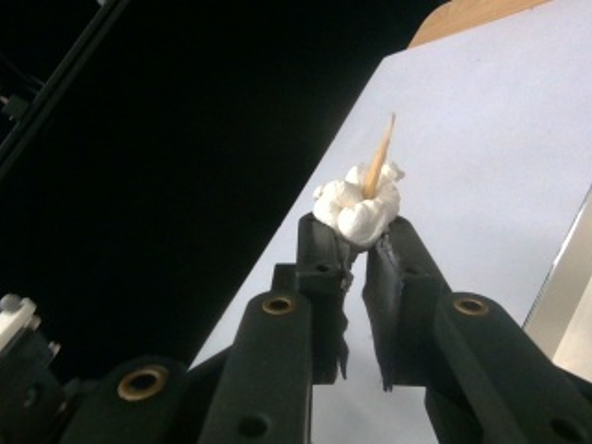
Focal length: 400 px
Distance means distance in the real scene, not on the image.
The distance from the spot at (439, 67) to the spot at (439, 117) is 7.5 centimeters.
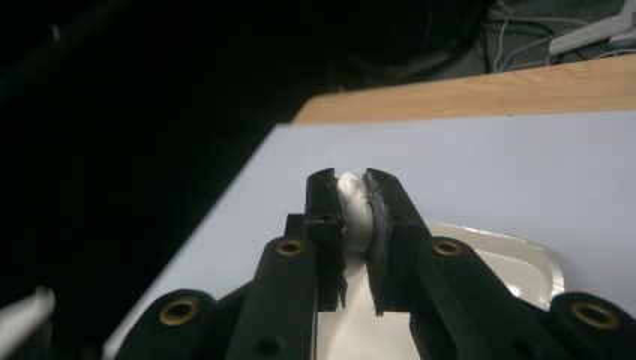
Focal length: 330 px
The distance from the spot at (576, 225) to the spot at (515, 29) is 161.4 centimeters.
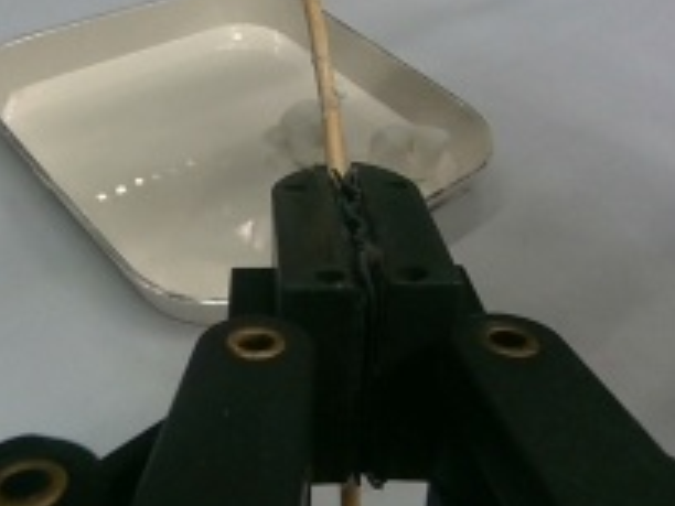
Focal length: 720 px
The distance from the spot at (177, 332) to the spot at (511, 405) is 15.3 centimeters.
